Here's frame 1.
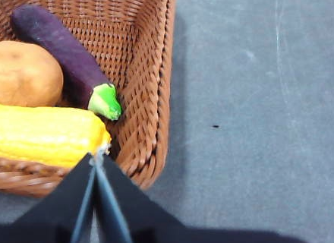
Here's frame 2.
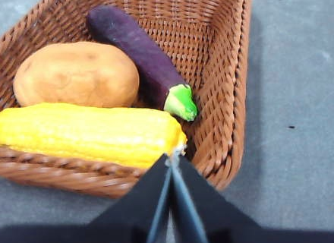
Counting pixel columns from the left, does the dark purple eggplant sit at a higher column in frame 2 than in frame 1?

yes

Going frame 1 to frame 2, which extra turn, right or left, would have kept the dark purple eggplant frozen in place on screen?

right

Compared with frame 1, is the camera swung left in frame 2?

yes

